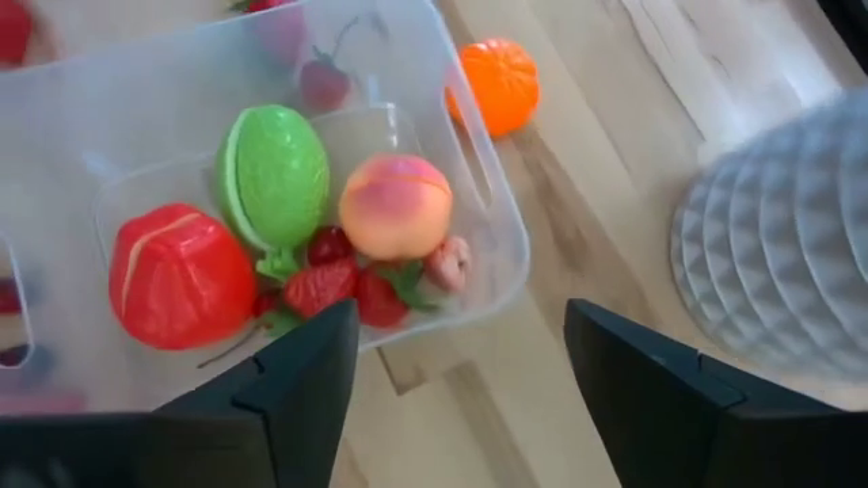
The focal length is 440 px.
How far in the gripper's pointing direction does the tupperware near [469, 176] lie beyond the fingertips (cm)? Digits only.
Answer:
15.0
